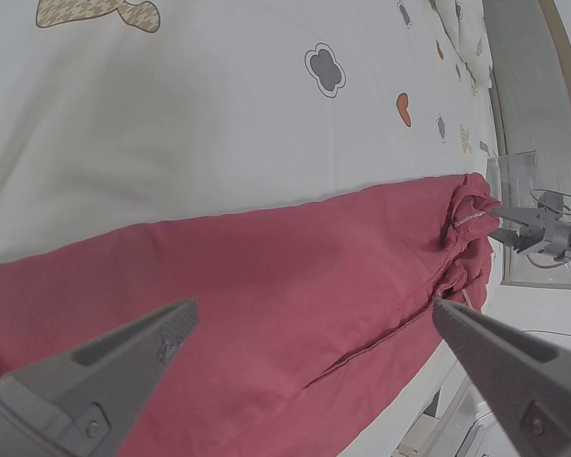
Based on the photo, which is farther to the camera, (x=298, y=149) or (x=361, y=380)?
(x=361, y=380)

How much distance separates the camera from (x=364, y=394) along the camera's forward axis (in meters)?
0.217

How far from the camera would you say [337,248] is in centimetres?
16.9

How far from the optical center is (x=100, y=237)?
0.327 feet

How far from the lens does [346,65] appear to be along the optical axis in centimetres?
19.3

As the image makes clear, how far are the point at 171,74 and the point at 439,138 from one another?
1.253ft

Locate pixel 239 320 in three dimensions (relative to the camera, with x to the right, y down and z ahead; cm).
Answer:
(-2.5, 4.9, 13.4)

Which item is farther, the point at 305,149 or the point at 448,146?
the point at 448,146

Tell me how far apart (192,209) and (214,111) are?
5.5 cm

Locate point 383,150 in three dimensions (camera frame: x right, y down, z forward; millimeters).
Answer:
(99, -77, 232)

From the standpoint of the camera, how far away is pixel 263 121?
0.489 ft

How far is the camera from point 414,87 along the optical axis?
0.920 feet

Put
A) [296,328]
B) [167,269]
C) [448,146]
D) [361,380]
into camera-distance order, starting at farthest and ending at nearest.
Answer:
[448,146]
[361,380]
[296,328]
[167,269]

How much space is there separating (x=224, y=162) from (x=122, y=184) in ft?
0.181

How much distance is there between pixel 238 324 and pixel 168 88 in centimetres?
12.8

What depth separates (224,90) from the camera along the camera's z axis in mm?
130

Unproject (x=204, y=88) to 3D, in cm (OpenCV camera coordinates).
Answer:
(-4.7, -7.5, 12.3)

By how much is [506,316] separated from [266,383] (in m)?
0.960

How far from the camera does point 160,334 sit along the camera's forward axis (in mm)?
76

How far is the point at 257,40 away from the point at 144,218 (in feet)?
0.431

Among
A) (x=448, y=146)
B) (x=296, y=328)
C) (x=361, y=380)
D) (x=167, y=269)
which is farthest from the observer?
(x=448, y=146)

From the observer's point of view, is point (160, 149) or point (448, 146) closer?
point (160, 149)

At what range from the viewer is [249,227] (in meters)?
0.137
